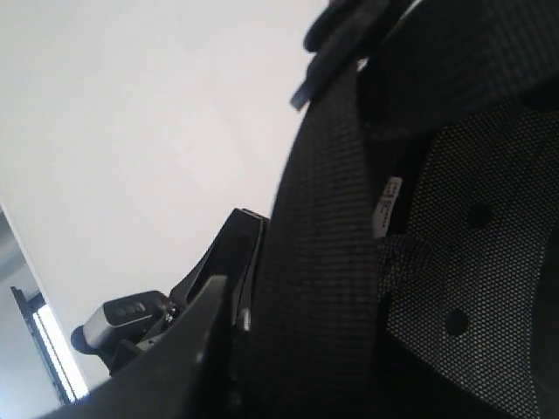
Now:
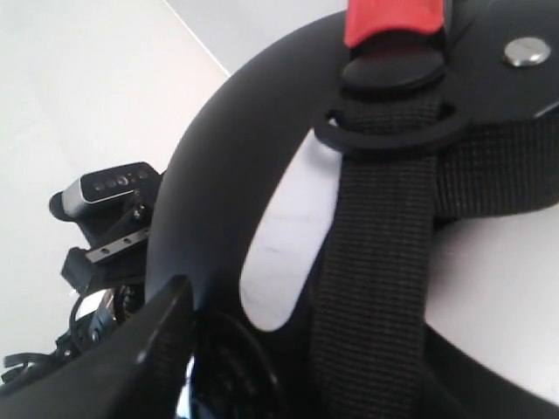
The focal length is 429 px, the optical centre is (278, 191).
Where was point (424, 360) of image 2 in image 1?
on the gripper
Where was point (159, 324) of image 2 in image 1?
on the gripper
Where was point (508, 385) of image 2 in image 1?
on the gripper
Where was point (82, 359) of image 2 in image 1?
on the gripper
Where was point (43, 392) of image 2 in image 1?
on the gripper
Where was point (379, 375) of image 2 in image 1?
on the gripper
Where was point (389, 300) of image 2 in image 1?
on the gripper
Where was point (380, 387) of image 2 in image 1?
on the gripper
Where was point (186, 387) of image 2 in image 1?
moved
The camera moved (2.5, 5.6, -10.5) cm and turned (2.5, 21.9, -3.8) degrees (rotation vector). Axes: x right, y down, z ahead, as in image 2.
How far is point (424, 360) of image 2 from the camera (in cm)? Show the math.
In image 1: it moves with the camera, so can't triangulate
Depth by eye ≈ 7.7 cm
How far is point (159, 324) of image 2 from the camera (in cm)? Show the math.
In image 1: it moves with the camera, so can't triangulate
Depth by eye ≈ 8.8 cm
